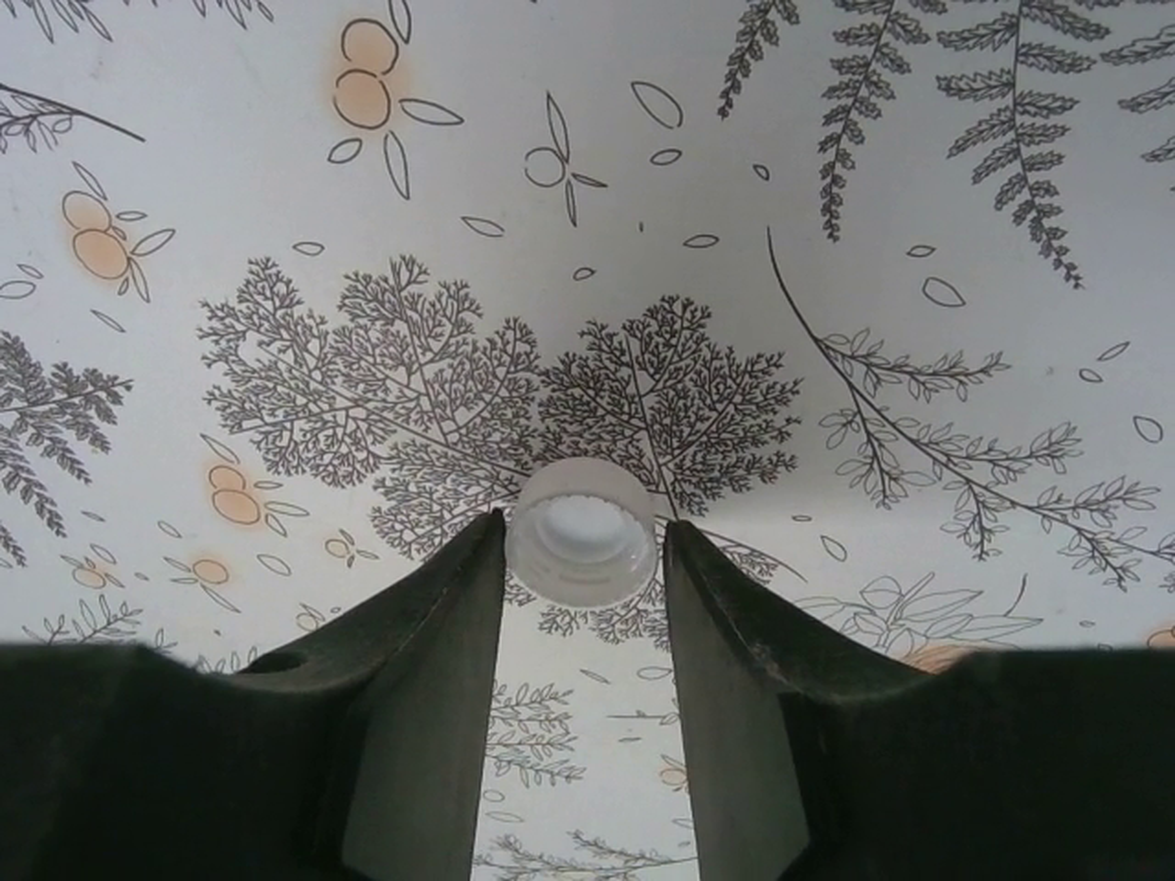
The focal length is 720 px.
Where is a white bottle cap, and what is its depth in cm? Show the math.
Pixel: (581, 540)
Edges: (581, 457), (581, 606)
Apparent span = 606 - 457 = 149 px
Physical span: about 3.1 cm
Depth = focal length * physical span / apparent span = 720 * 3.1 / 149 = 15.0 cm
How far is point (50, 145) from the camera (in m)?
0.12
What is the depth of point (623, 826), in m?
0.22
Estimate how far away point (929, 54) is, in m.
0.11
